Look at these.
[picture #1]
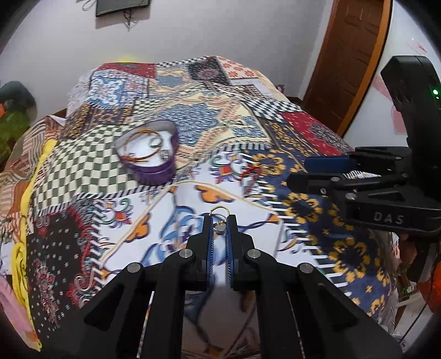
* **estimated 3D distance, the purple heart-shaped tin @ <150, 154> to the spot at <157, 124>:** 59 mm
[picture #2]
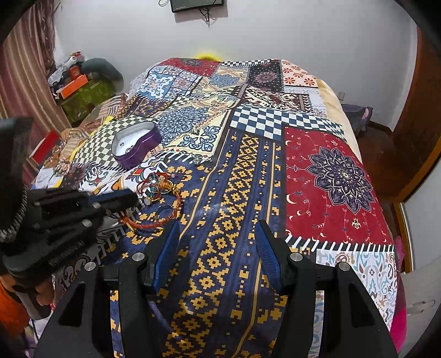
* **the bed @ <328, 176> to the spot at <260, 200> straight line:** 104 mm
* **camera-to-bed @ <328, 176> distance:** 184 mm
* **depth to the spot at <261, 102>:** 365 mm
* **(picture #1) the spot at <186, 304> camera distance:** 89 mm
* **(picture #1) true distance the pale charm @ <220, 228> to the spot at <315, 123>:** 343 mm
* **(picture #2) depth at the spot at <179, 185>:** 186 mm
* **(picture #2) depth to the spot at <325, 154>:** 212 mm
